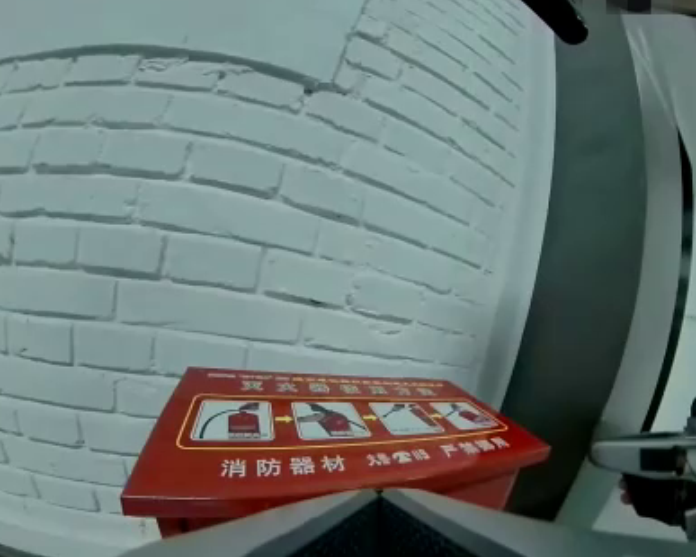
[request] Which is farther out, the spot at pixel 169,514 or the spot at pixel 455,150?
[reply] the spot at pixel 455,150
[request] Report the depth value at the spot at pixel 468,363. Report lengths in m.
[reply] 0.463 meters
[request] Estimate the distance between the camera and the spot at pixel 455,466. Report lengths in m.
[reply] 0.162 meters
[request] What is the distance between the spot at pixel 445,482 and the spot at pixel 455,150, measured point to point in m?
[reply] 0.490 meters
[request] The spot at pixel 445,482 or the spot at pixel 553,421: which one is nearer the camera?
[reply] the spot at pixel 445,482
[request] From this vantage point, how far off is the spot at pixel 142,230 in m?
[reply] 0.307 meters
